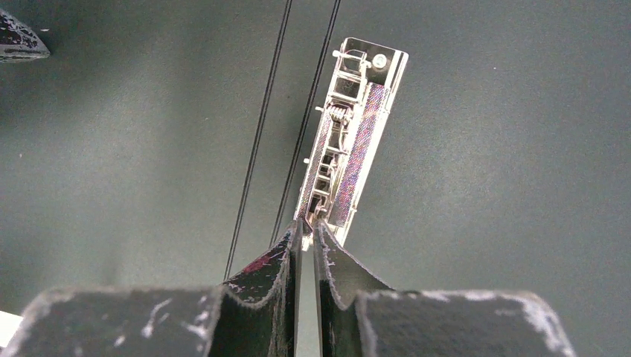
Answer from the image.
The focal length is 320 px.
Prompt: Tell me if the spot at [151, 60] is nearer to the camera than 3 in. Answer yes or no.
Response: no

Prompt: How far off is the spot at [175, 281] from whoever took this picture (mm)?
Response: Estimated at 182 mm.

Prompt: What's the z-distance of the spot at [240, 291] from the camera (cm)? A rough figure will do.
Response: The depth is 7 cm.

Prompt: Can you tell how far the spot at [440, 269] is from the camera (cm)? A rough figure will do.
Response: Roughly 17 cm from the viewpoint.

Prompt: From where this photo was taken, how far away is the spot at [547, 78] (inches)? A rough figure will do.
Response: The camera is 5 in from the spot at [547, 78].

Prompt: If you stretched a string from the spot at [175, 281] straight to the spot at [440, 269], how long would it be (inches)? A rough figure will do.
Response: Estimated: 6 in.

